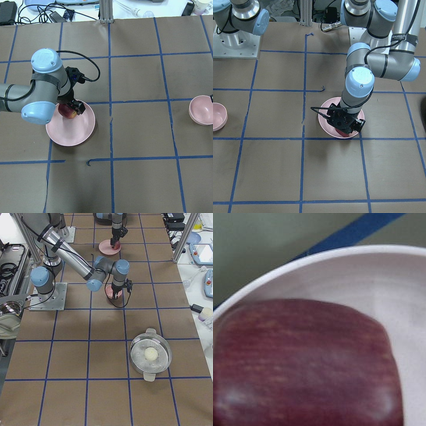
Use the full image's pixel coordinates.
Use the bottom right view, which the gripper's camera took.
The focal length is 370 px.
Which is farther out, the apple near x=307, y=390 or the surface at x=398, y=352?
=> The surface at x=398, y=352.
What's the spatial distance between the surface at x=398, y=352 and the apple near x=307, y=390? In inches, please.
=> 3.3 in.
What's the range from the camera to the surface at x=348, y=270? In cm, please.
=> 15.2 cm.
